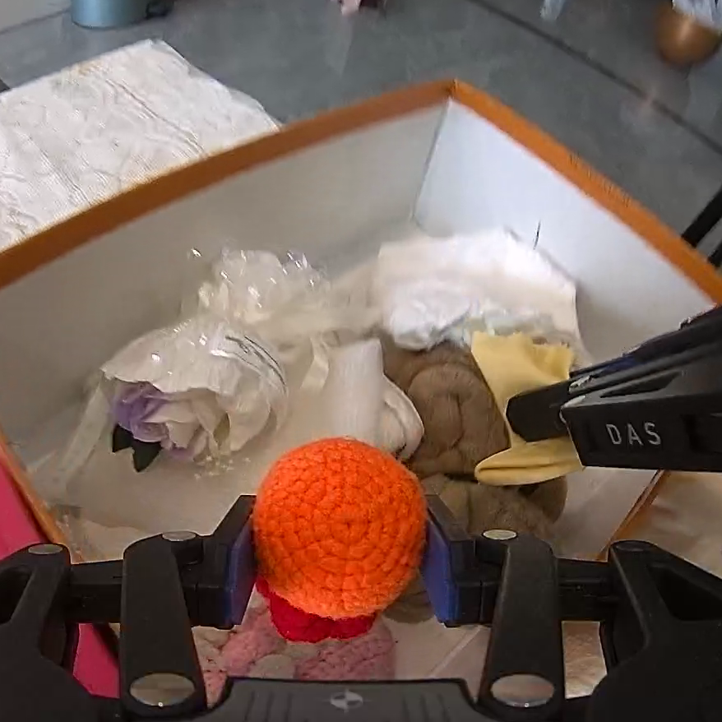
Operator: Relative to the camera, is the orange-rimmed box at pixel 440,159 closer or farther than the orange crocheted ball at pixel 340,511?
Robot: Farther
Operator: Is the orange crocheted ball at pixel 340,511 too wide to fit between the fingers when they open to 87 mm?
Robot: No
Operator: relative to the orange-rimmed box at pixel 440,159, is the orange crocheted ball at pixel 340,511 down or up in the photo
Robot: Down
